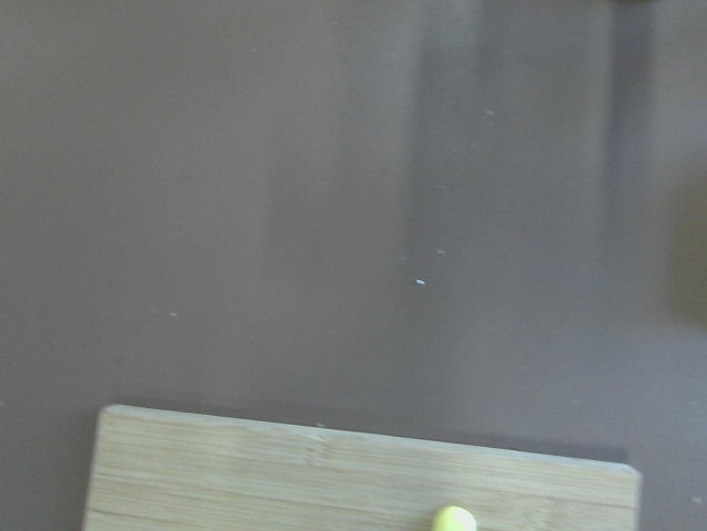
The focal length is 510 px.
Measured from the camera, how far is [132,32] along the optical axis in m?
0.372

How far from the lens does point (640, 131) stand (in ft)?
1.057

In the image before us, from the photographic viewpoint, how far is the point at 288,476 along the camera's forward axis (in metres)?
0.311

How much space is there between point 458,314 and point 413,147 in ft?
0.372

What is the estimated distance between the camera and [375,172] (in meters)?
0.340

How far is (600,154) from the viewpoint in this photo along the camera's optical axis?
1.063 ft

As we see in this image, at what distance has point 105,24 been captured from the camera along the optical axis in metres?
0.375

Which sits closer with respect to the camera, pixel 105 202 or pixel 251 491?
pixel 251 491

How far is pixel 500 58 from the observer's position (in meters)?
0.337

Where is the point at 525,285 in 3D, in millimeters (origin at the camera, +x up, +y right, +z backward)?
(-14, 107, -322)

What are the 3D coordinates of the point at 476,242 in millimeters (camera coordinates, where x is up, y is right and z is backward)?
(14, 78, -328)

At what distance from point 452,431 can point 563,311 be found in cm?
10.2

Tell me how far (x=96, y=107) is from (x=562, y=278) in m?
0.343

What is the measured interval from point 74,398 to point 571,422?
32.7 cm

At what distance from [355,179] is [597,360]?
19.0 centimetres

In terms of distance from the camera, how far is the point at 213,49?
1.190 feet

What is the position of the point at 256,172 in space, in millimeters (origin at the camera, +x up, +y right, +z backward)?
(63, -67, -350)

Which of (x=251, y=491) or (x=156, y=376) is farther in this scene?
(x=156, y=376)

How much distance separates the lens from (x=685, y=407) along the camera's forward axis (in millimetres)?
304

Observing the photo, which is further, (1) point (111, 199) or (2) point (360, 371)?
(1) point (111, 199)

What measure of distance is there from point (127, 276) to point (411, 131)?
0.218 metres
